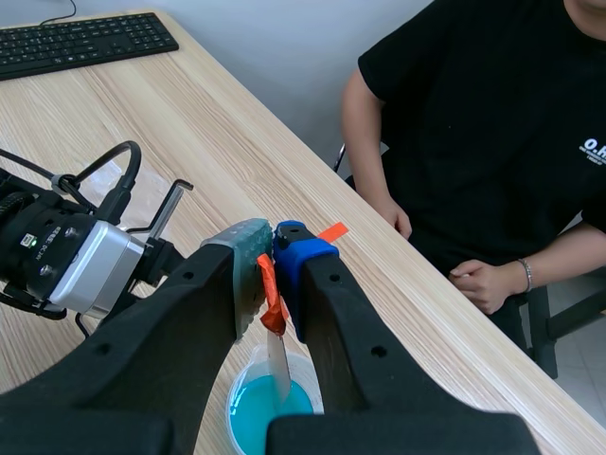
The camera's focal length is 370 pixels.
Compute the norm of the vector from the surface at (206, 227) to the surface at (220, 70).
About 36.6 cm, straight-line.
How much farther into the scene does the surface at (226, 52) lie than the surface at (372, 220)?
The surface at (226, 52) is farther by 29.3 cm.
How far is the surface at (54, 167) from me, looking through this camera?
That's 49.7 cm.
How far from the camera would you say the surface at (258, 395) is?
I'd say 36.6 cm.
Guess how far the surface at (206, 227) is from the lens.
Approximately 49.3 cm.
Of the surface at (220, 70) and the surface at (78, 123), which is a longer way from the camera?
Looks like the surface at (220, 70).
